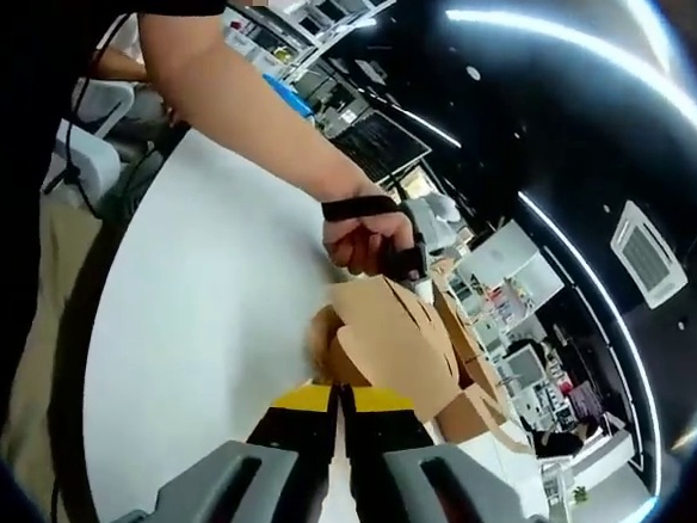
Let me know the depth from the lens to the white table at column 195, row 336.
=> 4.8 in
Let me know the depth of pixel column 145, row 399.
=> 3.0 in
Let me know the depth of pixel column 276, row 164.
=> 9.4 in
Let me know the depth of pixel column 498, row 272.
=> 161.2 in
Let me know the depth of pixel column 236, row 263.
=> 7.5 in
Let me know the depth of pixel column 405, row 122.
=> 189.6 in
